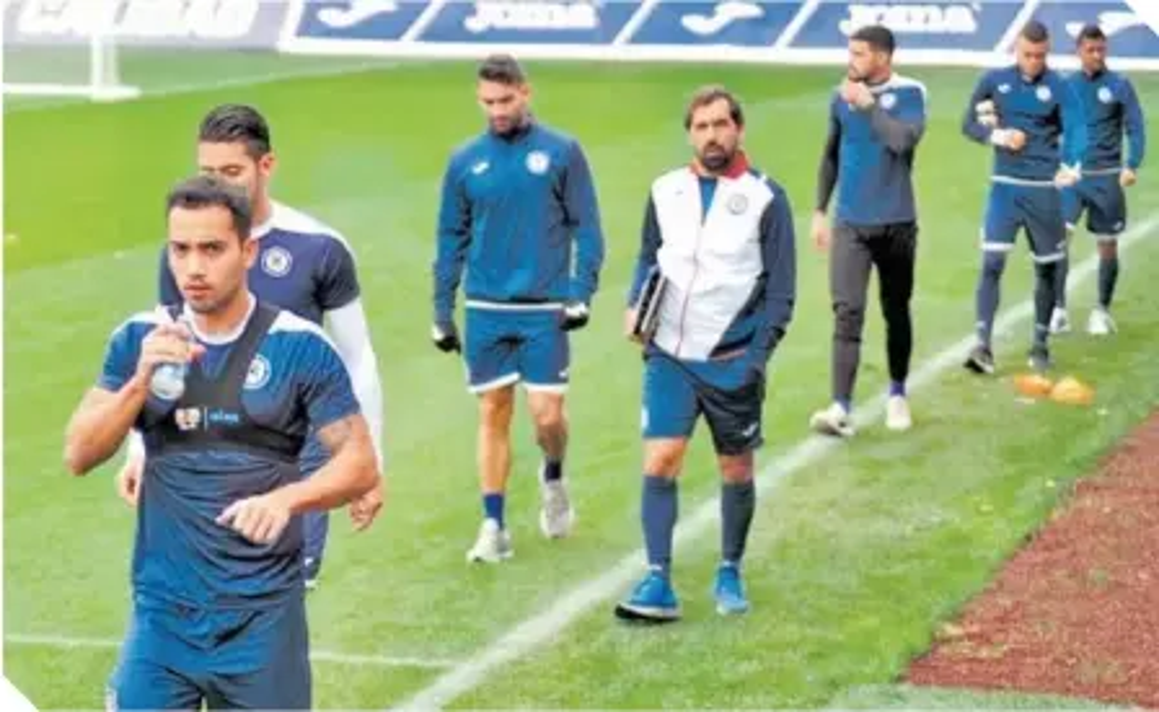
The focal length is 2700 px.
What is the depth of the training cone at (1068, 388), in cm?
1596.1
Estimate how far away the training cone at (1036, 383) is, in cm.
1618.8
